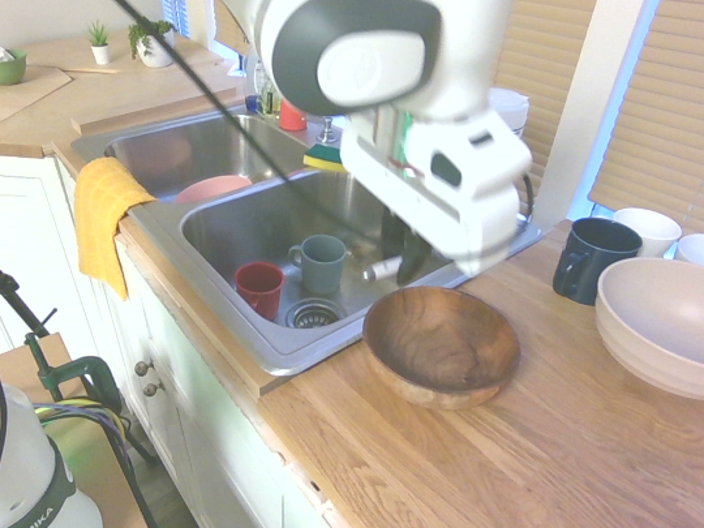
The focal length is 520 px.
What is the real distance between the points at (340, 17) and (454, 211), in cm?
18.5
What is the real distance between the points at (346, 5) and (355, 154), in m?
0.222
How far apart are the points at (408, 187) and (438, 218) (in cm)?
4.2
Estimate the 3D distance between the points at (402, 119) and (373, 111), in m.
0.053
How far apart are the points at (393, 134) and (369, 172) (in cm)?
10.0
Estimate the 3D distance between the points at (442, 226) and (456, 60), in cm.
13.6
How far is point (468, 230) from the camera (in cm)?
39.1
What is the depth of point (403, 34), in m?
0.306
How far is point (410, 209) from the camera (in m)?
0.461
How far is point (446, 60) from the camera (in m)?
0.343
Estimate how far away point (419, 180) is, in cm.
43.9
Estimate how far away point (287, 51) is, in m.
0.311
